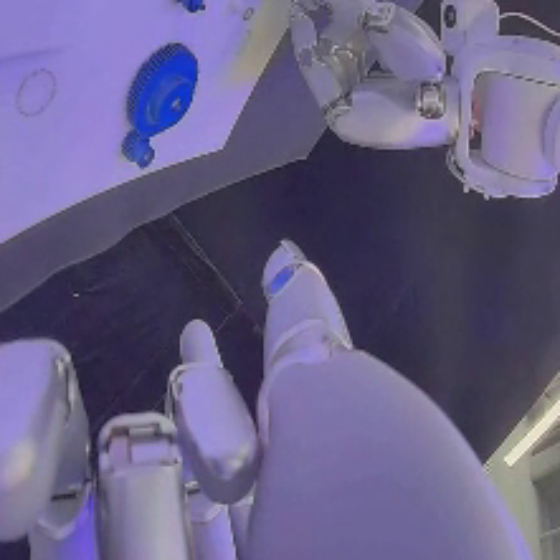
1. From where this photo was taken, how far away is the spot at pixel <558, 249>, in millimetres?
Its depth is about 921 mm.
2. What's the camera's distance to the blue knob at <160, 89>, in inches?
The camera is 9.2 in from the blue knob at <160, 89>.
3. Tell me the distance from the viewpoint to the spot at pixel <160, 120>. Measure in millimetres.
Somewhere near 250 mm.
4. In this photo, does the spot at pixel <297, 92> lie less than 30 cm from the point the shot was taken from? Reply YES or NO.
NO
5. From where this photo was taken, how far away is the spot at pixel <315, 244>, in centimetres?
Roughly 104.2 cm.
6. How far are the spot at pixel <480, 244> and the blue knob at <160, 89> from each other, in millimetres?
Looks like 1014 mm.
